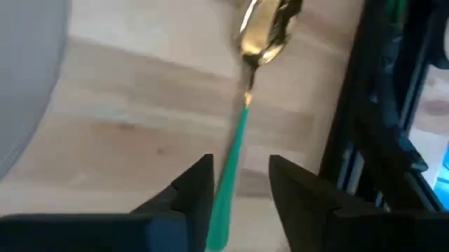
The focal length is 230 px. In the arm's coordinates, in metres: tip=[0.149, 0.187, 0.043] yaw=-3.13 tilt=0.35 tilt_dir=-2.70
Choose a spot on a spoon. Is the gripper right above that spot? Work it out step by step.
Spoon: pixel (269, 18)
Going straight down, the gripper lands at: (210, 134)
Offset right in the picture ≈ 0.045 m
Offset up in the picture ≈ 0.082 m
Picture right, in the arm's axes = (cos(yaw), sin(yaw)) = (cos(-3.13), sin(-3.13)) = (-1.000, -0.012)
Picture up, in the arm's axes = (-sin(yaw), cos(yaw)) = (0.012, -1.000)
Move = offset right × picture right + offset up × picture up = 0.045 × (-1.000, -0.012) + 0.082 × (0.012, -1.000) = (-0.044, -0.083) m
Goal = tip + move = (0.149, 0.187) + (-0.044, -0.083) = (0.105, 0.104) m
Length of the move = √((-0.044)² + (-0.083)²) = 0.094 m
Lined up (within 0.02 m)? 0.094 ≥ 0.02, so no
